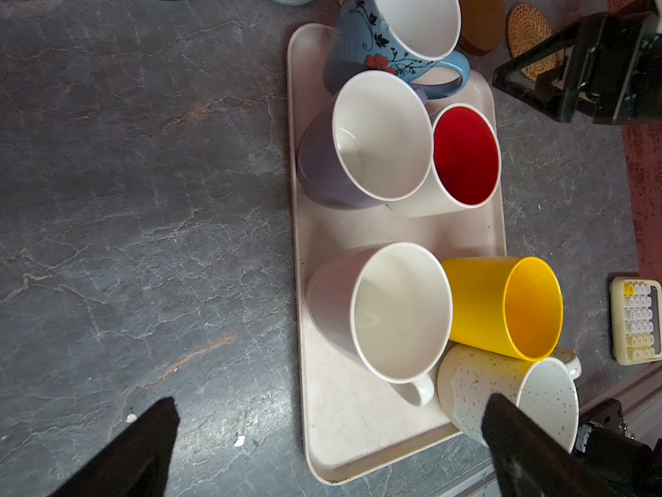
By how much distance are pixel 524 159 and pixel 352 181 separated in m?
0.35

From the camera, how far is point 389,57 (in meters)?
0.22

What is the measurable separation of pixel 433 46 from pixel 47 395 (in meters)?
0.35

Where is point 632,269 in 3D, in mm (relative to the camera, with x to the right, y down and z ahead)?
(530, 33, 554)

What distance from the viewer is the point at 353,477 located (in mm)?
282

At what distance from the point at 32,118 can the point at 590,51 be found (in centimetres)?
38.4

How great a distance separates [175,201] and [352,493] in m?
0.28

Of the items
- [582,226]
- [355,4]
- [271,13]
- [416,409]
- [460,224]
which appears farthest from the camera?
[582,226]

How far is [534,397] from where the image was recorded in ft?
1.04

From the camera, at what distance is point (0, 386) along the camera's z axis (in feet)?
0.64

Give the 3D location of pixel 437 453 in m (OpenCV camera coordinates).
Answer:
(0.113, 0.202, 0.342)

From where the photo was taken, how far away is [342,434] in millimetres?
290

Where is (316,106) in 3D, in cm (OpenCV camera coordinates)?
(-1.4, -12.6, 29.0)

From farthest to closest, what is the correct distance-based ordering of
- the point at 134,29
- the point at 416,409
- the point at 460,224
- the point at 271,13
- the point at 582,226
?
the point at 582,226, the point at 460,224, the point at 416,409, the point at 271,13, the point at 134,29

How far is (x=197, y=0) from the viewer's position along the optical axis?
0.25 meters

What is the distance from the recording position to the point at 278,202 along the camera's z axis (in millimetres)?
274

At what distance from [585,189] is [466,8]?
12.88 inches

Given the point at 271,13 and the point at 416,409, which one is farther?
the point at 416,409

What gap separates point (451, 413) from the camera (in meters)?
0.31

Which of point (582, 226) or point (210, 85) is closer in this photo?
point (210, 85)

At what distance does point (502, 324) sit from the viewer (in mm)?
250

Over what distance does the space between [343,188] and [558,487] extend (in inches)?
7.29
